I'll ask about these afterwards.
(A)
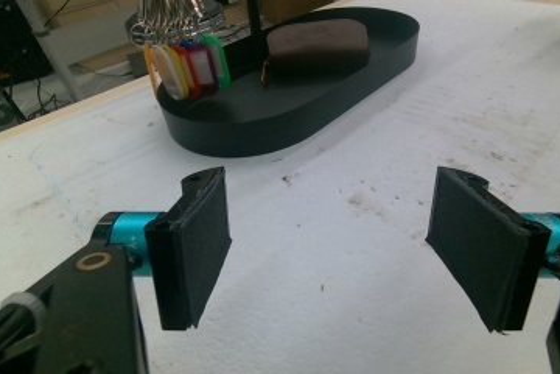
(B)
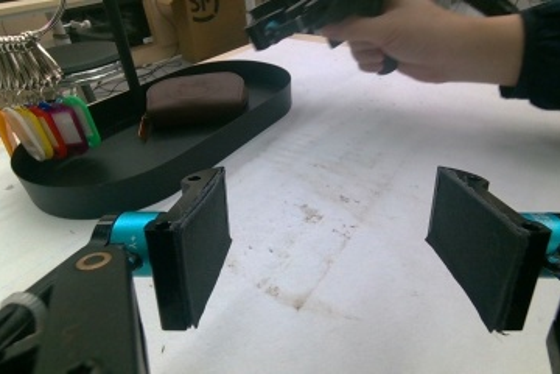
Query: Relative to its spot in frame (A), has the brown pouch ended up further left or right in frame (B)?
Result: Left
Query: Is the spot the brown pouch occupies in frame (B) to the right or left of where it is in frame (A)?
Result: Left
